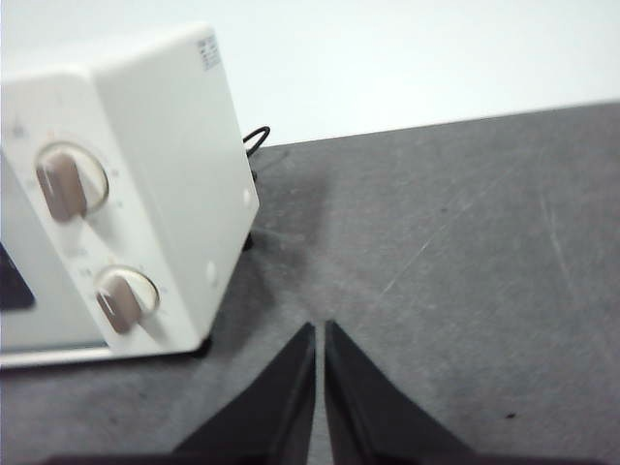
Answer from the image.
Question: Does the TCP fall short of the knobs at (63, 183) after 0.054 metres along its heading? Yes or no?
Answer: Yes

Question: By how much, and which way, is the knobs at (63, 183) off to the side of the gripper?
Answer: Should be 125 millimetres to the left.

